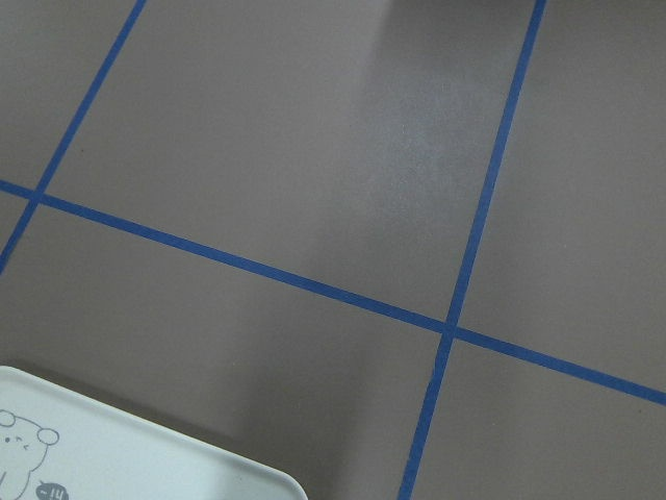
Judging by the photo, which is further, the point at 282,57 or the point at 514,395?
the point at 282,57

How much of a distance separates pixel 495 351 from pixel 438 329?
5.1 cm

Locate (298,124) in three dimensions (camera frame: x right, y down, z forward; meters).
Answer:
(-0.034, -0.120, 0.467)

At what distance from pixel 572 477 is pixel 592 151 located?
0.940 ft

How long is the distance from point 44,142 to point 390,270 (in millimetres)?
361

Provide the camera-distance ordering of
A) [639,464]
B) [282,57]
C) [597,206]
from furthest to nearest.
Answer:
[282,57] → [597,206] → [639,464]

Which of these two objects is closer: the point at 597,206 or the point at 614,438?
the point at 614,438

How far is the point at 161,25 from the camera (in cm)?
50.3

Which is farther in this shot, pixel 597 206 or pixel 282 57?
pixel 282 57

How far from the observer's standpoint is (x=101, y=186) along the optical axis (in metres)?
0.457

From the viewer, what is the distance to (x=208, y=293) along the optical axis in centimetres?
42.7

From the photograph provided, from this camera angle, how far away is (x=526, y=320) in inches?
16.20

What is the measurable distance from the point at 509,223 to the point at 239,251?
0.245 meters

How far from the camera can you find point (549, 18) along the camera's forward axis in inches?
19.28

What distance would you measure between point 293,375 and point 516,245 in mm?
227

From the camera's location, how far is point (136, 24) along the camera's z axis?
50.5cm

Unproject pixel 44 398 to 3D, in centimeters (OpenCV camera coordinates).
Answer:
(-24.4, 12.7, 40.3)

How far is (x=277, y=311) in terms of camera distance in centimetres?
42.1

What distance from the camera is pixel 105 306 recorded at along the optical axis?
16.79 inches

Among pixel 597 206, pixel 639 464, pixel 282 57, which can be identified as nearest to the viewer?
pixel 639 464

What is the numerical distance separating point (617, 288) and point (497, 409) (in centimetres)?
15.0

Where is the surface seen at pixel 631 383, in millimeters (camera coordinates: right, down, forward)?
(246, 112, 395)

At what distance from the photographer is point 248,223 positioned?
1.452 feet
